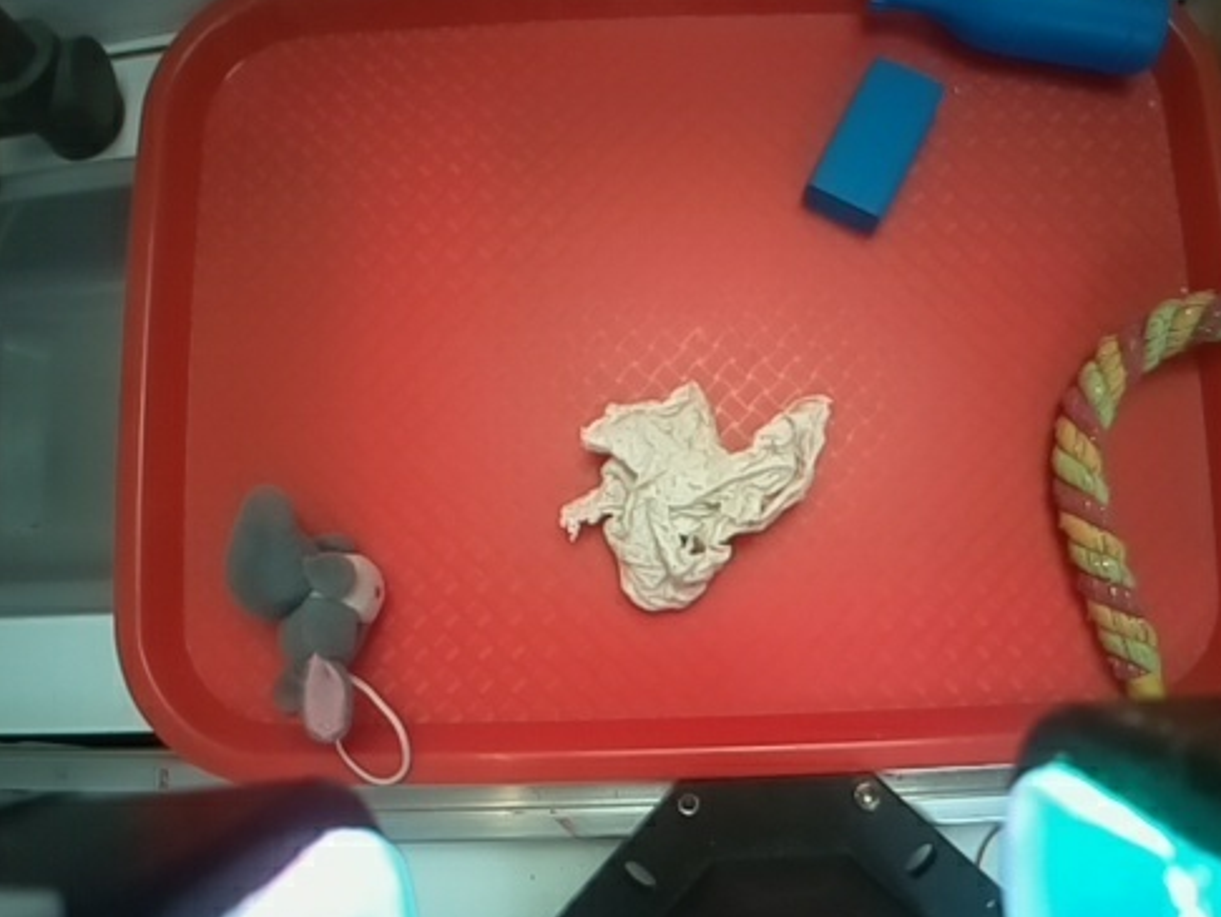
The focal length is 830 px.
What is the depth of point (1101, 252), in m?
0.311
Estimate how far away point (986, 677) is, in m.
0.298
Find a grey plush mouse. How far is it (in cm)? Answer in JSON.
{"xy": [300, 601], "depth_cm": 27.9}
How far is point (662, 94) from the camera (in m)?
0.311
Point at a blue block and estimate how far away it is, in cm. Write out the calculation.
Position in the image: (875, 144)
Edge pixels: (838, 126), (912, 163)
Apparent size = sqrt((912 - 838)**2 + (163 - 126)**2) = 83 px
Physical size ~ 3.0 cm
Depth = focal length * physical size / apparent size = 830 * 3.0 / 83 = 30.0 cm
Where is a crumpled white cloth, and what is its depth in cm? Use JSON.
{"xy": [692, 493], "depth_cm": 27.5}
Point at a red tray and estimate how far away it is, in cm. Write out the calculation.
Position in the image: (458, 174)
Edge pixels: (124, 365), (1079, 365)
Apparent size = 1079 - 124 = 955 px
Physical size ~ 35.0 cm
Depth = focal length * physical size / apparent size = 830 * 35.0 / 955 = 30.4 cm
